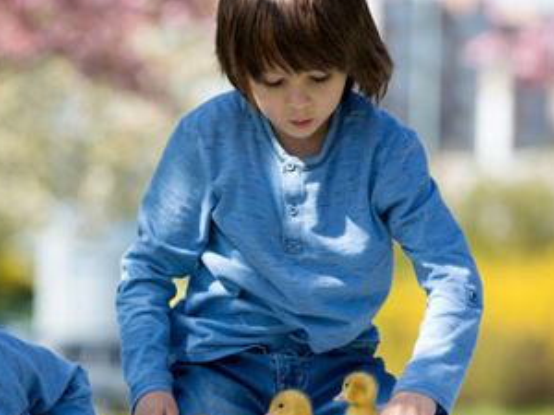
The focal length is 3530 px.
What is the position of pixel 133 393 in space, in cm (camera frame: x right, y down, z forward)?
(-33, 43, 819)

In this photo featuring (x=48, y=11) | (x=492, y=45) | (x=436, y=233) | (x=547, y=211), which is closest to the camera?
(x=436, y=233)

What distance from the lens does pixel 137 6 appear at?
34813 millimetres

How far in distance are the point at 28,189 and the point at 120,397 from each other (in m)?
3.31

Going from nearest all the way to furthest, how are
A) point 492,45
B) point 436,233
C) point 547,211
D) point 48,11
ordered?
point 436,233
point 48,11
point 492,45
point 547,211

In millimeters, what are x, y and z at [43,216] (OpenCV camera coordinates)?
(-3613, 143, 54547)

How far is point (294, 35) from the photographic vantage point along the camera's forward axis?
7.70m

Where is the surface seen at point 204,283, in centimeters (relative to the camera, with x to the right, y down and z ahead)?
(-18, 19, 874)

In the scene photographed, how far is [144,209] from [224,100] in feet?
1.09

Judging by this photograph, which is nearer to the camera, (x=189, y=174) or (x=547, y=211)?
(x=189, y=174)

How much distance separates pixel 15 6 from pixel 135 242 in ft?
74.1

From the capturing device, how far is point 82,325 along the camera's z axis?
6383cm

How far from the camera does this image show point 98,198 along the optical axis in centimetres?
5157

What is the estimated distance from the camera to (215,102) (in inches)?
342

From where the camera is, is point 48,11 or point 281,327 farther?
point 48,11

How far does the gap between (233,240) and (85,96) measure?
4228cm

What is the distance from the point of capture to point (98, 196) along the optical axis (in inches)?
2028

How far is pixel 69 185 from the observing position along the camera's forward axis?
51.0 m

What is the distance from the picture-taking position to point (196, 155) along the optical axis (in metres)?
8.65

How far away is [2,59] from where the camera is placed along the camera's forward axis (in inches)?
1452

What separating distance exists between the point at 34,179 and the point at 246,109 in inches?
1639

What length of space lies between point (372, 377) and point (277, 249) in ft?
1.84
